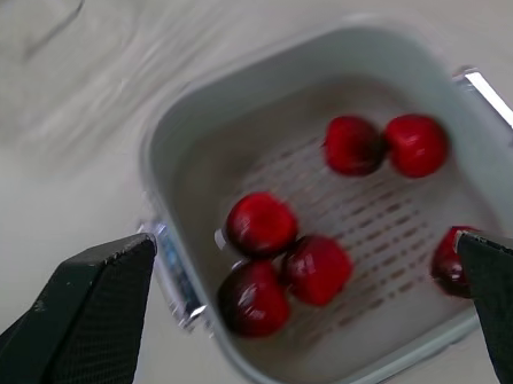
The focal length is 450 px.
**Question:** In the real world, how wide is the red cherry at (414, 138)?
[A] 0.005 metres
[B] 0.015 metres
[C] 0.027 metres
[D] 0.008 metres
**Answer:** C

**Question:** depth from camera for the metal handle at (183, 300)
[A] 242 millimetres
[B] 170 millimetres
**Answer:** B

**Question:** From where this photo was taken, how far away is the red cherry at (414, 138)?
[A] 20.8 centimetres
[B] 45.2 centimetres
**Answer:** A

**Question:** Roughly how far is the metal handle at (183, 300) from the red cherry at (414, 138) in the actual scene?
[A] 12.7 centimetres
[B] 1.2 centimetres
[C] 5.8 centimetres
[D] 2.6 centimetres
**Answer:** A

